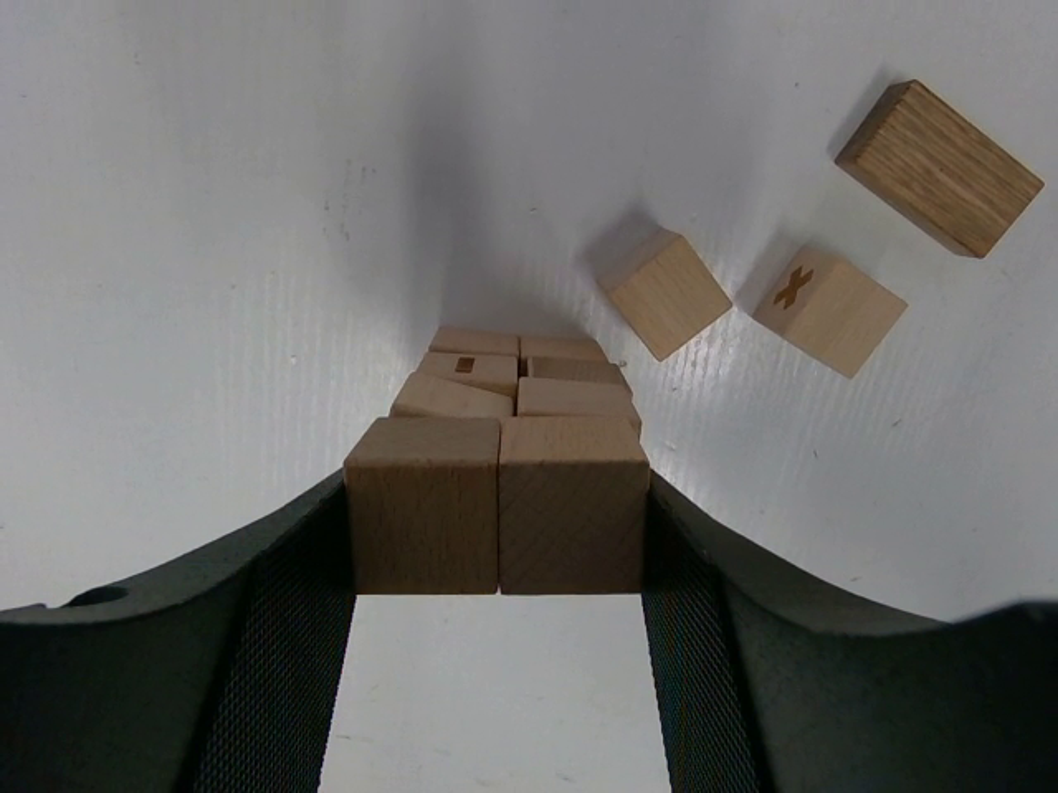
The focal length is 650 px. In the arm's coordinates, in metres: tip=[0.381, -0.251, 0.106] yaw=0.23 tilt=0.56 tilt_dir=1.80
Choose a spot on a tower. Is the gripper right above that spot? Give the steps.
Tower: pixel (496, 389)
Spot straight below the gripper: (500, 477)
Error right in the picture ≈ -0.003 m
Error up in the picture ≈ 0.009 m
Picture right, in the arm's axes = (cos(yaw), sin(yaw)) = (cos(0.23), sin(0.23)) = (0.974, 0.228)
Picture up, in the arm's axes = (-sin(yaw), cos(yaw)) = (-0.228, 0.974)
Move = error right × picture right + error up × picture up = -0.003 × (0.974, 0.228) + 0.009 × (-0.228, 0.974) = (-0.005, 0.008) m
Target = tip + move = (0.381, -0.251) + (-0.005, 0.008) = (0.376, -0.243) m
Distance to move = √((-0.005)² + 0.008²) = 0.009 m
Lined up (within 0.02 m)? 0.009 < 0.02, so yes
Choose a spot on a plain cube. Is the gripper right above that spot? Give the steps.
Plain cube: pixel (665, 293)
Spot straight below the gripper: (500, 477)
Error right in the picture ≈ 0.049 m
Error up in the picture ≈ 0.032 m
Picture right, in the arm's axes = (cos(yaw), sin(yaw)) = (cos(0.23), sin(0.23)) = (0.974, 0.228)
Picture up, in the arm's axes = (-sin(yaw), cos(yaw)) = (-0.228, 0.974)
Move = error right × picture right + error up × picture up = 0.049 × (0.974, 0.228) + 0.032 × (-0.228, 0.974) = (0.040, 0.042) m
Target = tip + move = (0.381, -0.251) + (0.040, 0.042) = (0.421, -0.209) m
Distance to move = √(0.040² + 0.042²) = 0.058 m
Lined up (within 0.02 m)? 0.058 ≥ 0.02, so no
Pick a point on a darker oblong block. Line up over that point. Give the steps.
Darker oblong block: pixel (939, 167)
Spot straight below the gripper: (500, 477)
Error right in the picture ≈ 0.139 m
Error up in the picture ≈ 0.071 m
Picture right, in the arm's axes = (cos(yaw), sin(yaw)) = (cos(0.23), sin(0.23)) = (0.974, 0.228)
Picture up, in the arm's axes = (-sin(yaw), cos(yaw)) = (-0.228, 0.974)
Move = error right × picture right + error up × picture up = 0.139 × (0.974, 0.228) + 0.071 × (-0.228, 0.974) = (0.119, 0.101) m
Target = tip + move = (0.381, -0.251) + (0.119, 0.101) = (0.500, -0.150) m
Distance to move = √(0.119² + 0.101²) = 0.156 m
Lined up already (within 0.02 m)? 0.156 ≥ 0.02, so no
